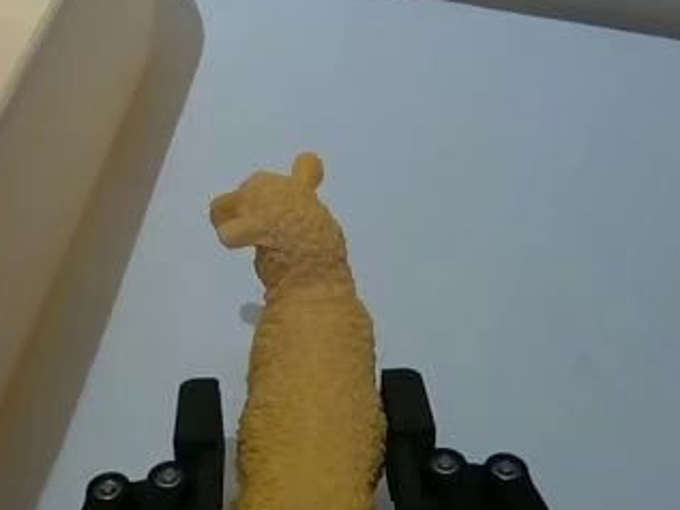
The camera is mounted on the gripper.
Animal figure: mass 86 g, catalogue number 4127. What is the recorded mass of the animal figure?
86 g
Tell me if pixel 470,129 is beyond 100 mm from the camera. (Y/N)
Y
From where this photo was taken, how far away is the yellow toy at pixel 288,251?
roughly 169 mm
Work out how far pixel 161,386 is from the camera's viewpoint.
roughly 209 mm
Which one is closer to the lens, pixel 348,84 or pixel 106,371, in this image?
pixel 106,371
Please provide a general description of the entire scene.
A yellowish-orange animal figure with a textured, woolly-looking body is positioned between two black gripper fingers. Its head is turned toward the left, and a plain, pale surface lies behind it. A beige object with a smooth surface runs along the left side of the view.
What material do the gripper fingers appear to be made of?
The gripper fingers appear to be made of black plastic.
